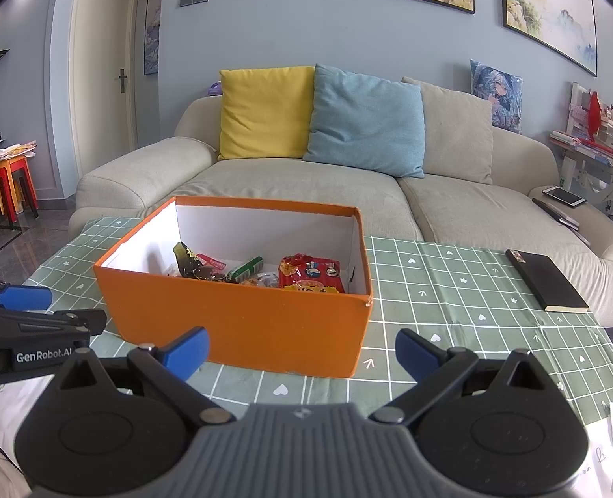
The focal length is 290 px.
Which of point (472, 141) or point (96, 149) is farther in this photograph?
point (96, 149)

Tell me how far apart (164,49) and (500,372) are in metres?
1.84

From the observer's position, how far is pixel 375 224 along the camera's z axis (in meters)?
0.67

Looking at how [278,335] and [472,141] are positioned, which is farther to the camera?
[472,141]

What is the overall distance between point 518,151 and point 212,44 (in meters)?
1.62

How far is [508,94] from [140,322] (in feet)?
5.45

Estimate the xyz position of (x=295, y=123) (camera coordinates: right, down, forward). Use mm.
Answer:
(-43, -487, 1075)

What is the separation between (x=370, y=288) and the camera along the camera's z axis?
257 millimetres

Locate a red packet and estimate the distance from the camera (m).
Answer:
(312, 274), 0.358 m

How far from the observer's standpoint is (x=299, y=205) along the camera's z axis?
0.43 meters

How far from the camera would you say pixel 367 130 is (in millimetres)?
985

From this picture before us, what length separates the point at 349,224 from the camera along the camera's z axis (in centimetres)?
43.9

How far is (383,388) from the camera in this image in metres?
0.29

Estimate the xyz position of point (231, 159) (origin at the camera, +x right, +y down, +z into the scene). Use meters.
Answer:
(-0.297, -0.361, 1.120)

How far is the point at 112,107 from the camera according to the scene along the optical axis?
2.08 m

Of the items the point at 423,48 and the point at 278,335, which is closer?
the point at 278,335

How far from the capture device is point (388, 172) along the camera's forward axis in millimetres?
998

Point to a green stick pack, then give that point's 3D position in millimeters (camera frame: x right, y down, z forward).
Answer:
[246,268], at (-87, 29, 427)

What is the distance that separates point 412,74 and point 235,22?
92.2 cm
